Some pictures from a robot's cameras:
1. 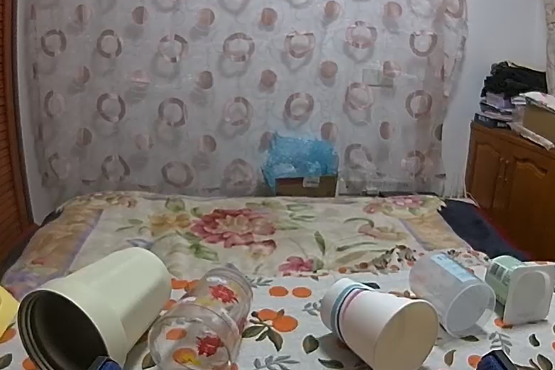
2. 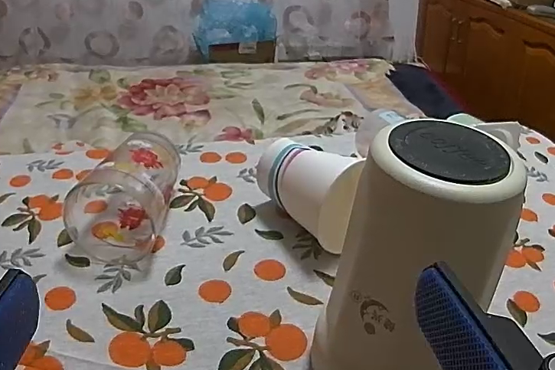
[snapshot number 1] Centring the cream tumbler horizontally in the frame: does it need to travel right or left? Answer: right
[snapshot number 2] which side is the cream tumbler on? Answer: right
